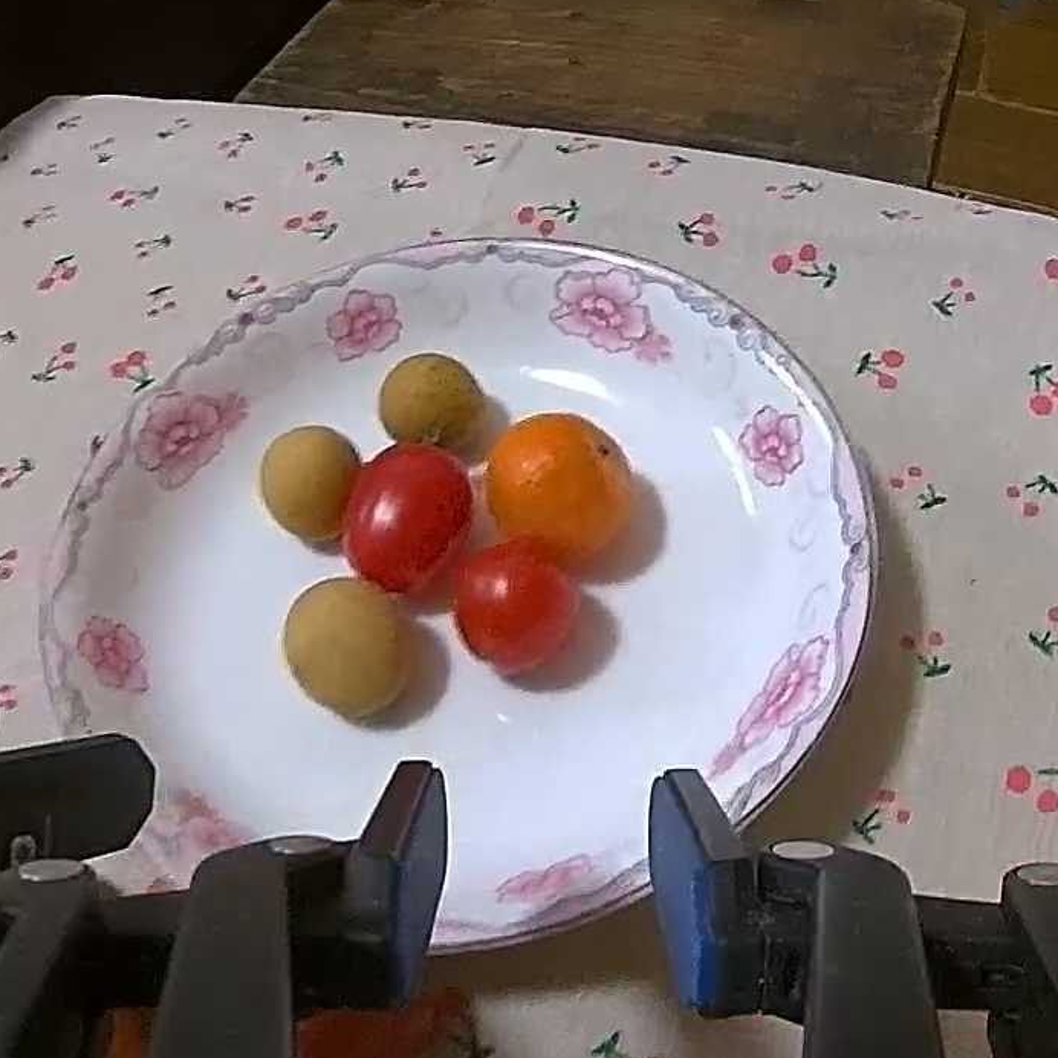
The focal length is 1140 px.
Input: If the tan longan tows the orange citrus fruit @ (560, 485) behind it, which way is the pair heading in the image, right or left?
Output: left
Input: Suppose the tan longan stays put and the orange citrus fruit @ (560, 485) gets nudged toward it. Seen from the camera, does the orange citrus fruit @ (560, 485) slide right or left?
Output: left
